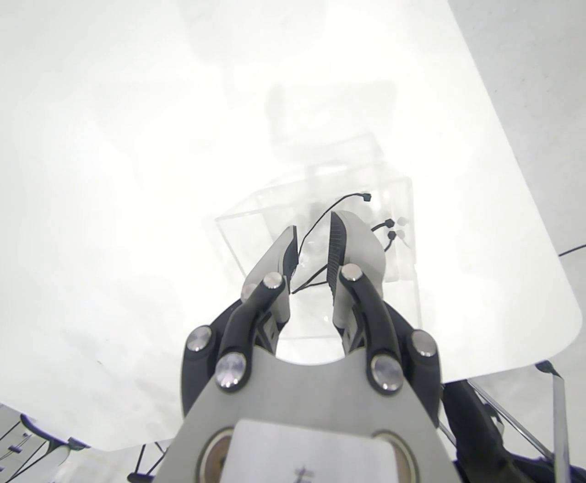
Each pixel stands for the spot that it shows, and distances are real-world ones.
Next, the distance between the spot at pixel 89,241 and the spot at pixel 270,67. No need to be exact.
Just about 23 cm.

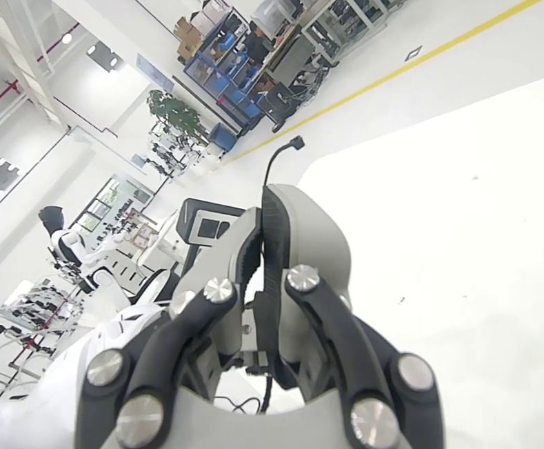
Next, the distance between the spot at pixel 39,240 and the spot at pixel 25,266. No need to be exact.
Just about 54 cm.

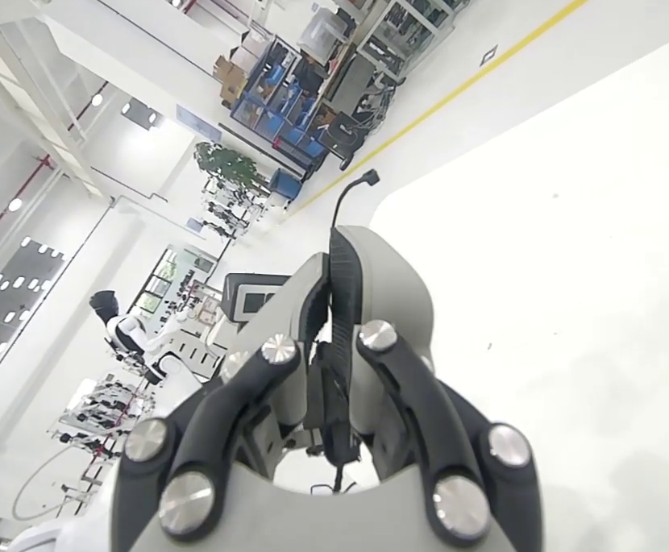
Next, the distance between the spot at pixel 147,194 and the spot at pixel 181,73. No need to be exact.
Just about 299 cm.

